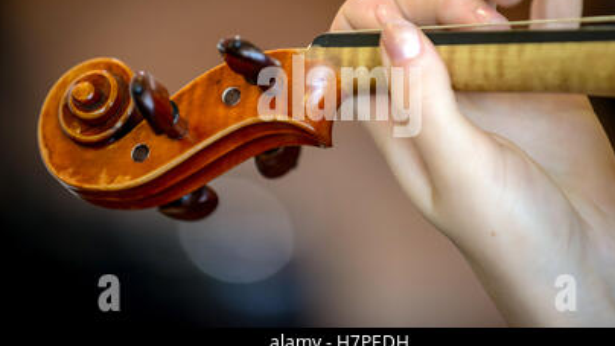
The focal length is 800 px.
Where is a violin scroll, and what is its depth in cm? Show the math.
Location: (169, 131)
Opposite edges: (41, 144), (328, 119)
Apparent size = √((328 - 41)² + (144 - 119)²) = 288 px
Real size ≈ 10.1 cm
Distance = focal length × real size / apparent size = 800 × 10.1 / 288 = 28.1 cm
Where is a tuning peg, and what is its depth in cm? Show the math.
Location: (157, 105)
Opposite edges: (134, 75), (180, 137)
Apparent size = √((180 - 134)² + (137 - 75)²) = 77 px
Real size ≈ 2.6 cm
Distance = focal length × real size / apparent size = 800 × 2.6 / 77 = 27.0 cm
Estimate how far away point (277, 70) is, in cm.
27.8
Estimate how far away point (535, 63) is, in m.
0.251
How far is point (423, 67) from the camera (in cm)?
24.8
